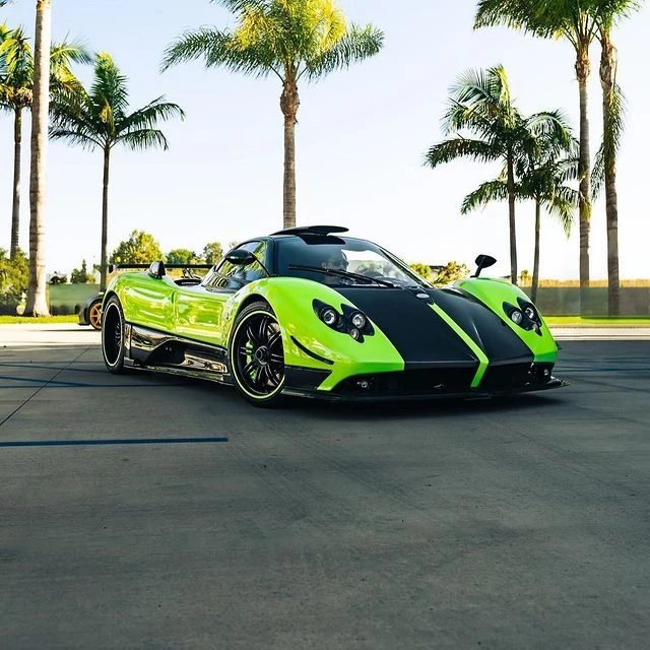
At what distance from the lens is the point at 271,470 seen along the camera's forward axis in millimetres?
4805

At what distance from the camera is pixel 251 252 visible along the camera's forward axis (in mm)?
7844

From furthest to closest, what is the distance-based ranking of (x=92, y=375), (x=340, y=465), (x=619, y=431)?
(x=92, y=375), (x=619, y=431), (x=340, y=465)

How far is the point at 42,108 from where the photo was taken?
28.2 meters

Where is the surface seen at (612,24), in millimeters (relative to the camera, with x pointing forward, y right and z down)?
(33969, 10187, -10618)

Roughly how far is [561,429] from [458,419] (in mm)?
712

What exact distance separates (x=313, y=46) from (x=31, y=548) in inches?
1130

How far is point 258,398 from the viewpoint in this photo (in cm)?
705

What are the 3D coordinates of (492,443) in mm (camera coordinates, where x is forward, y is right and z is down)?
(5590, 973, 689)

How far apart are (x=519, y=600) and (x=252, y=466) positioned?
90.1 inches

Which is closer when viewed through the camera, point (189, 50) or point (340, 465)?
point (340, 465)

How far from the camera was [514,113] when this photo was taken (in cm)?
3738

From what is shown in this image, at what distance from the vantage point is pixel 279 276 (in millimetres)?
7398

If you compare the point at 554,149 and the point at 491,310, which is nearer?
the point at 491,310

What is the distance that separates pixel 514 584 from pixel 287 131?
28.5m

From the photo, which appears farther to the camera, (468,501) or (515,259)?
(515,259)

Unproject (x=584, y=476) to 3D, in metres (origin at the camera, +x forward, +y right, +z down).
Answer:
(4.65, 1.26, 0.74)

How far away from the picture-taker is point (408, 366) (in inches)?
252

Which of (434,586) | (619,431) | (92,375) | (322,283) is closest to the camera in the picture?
(434,586)

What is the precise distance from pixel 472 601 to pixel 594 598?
1.20 feet

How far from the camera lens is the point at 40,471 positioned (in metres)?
4.79

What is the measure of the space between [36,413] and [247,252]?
203 cm

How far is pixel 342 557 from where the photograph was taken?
329cm
